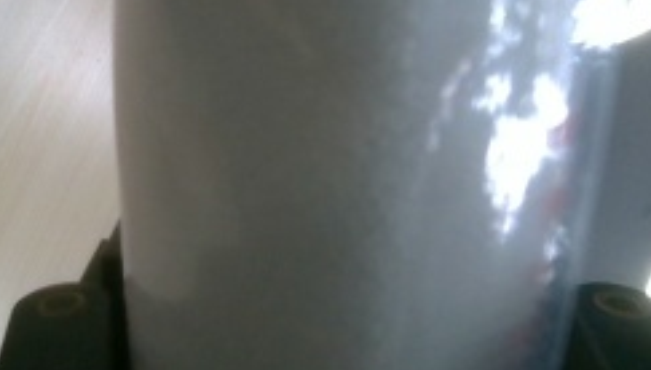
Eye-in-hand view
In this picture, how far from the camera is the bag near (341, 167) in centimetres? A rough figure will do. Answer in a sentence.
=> In camera coordinates, the bag near (341, 167) has a depth of 6 cm.
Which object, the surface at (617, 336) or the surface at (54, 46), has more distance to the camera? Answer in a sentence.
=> Between the surface at (617, 336) and the surface at (54, 46), the one lying at greater depth is the surface at (54, 46).
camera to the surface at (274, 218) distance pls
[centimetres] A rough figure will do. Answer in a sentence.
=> Along the camera's viewing axis, the surface at (274, 218) is 6 cm out.
